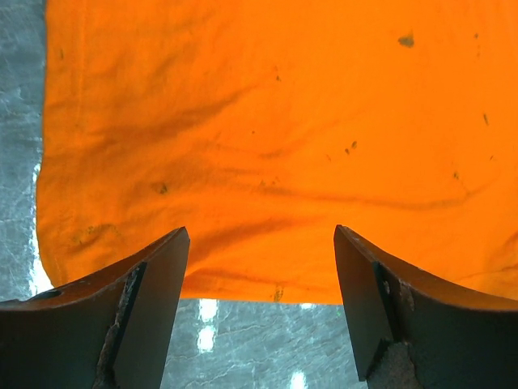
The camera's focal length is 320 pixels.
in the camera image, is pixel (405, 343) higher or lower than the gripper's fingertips lower
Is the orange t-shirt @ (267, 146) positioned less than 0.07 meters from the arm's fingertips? no
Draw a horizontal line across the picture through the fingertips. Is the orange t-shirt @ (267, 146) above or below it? above
